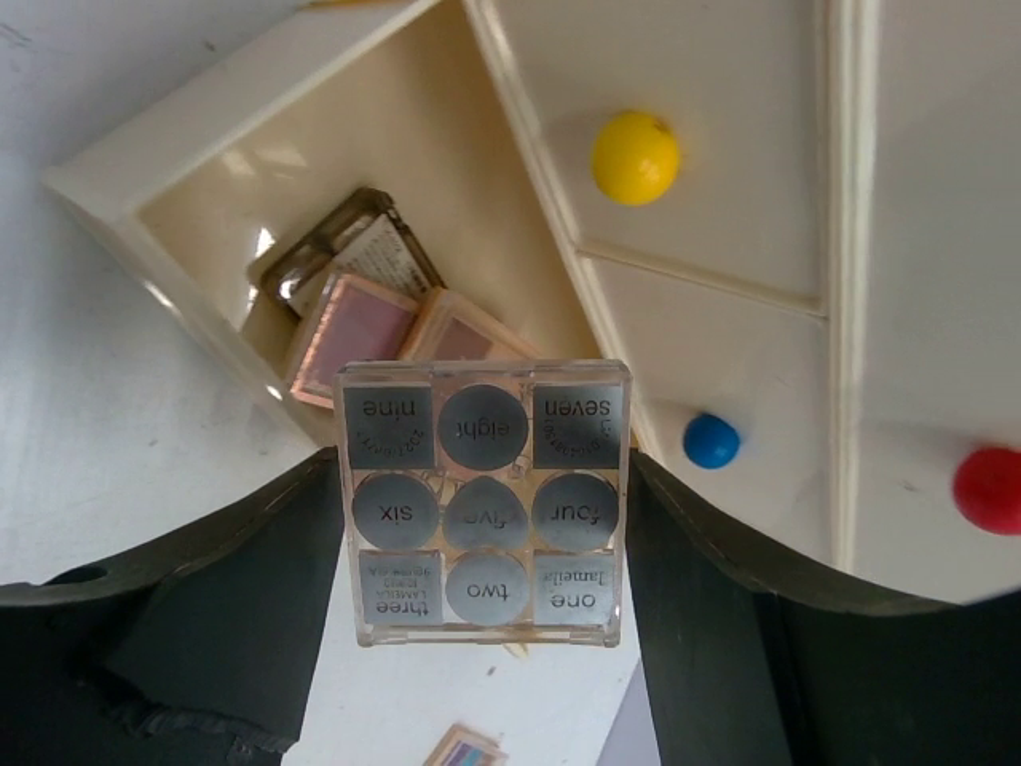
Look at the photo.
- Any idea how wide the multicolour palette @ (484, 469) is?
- 60 millimetres
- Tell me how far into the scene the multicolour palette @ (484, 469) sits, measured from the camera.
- 133 millimetres
